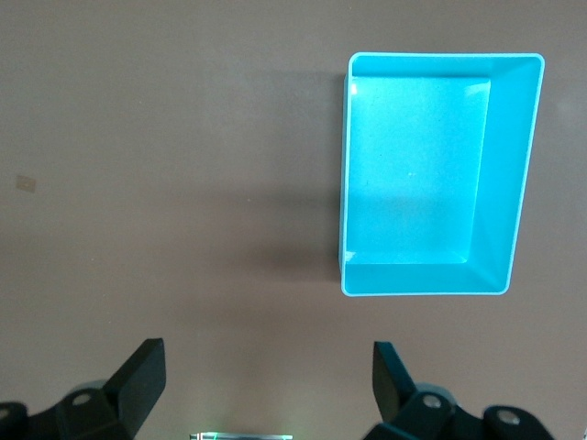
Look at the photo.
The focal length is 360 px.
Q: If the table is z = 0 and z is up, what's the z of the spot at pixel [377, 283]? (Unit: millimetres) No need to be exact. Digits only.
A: 61
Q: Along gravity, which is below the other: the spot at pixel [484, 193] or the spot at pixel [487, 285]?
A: spot at pixel [484, 193]
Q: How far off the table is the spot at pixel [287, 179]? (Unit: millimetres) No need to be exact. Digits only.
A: 0
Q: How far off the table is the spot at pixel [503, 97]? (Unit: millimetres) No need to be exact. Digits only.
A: 32
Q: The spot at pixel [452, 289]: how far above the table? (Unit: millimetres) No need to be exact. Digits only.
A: 91
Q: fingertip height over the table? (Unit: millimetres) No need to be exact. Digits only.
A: 419
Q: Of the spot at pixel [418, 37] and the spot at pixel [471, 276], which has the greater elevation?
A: spot at pixel [471, 276]
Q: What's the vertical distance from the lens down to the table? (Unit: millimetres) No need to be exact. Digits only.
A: 565
